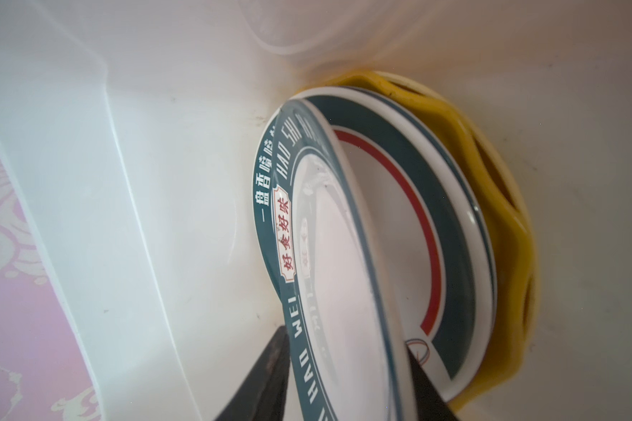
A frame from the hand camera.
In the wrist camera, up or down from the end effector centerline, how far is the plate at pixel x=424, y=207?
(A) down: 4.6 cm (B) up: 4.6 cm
(B)

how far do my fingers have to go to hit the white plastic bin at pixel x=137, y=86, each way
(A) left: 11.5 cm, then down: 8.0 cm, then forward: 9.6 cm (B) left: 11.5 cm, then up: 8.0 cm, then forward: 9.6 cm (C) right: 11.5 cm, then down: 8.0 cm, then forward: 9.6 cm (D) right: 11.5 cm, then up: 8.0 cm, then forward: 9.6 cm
(B)

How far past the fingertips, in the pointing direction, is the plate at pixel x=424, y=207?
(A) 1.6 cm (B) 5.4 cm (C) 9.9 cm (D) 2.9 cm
(A)

